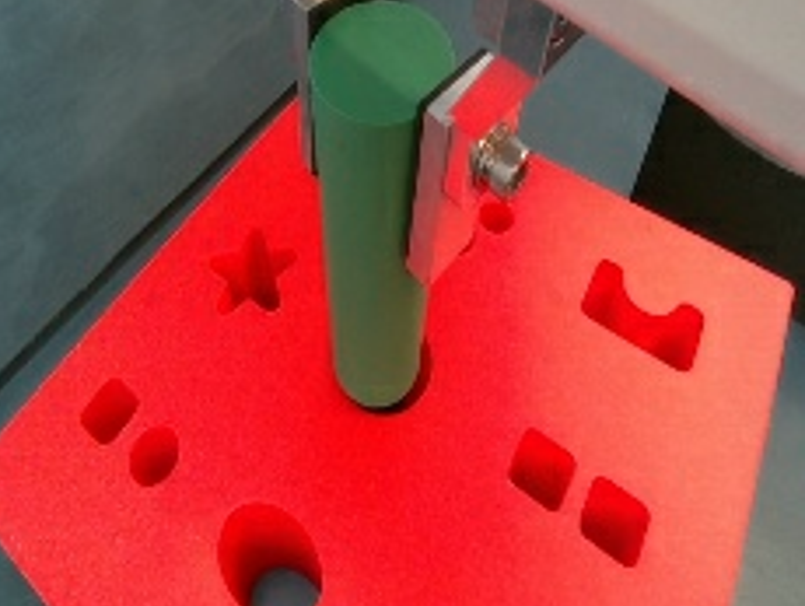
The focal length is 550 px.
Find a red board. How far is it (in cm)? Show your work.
Pixel: (155, 520)
Edges: (40, 389), (742, 535)
Size in pixels = sqrt((742 - 40)^2 + (535 - 389)^2) = 717 px
True size: about 24.9 cm
Distance = focal length * true size / size in pixels = 550 * 24.9 / 717 = 19.1 cm
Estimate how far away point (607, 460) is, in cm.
18.5
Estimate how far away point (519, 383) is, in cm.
20.1
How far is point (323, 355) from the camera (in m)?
0.212
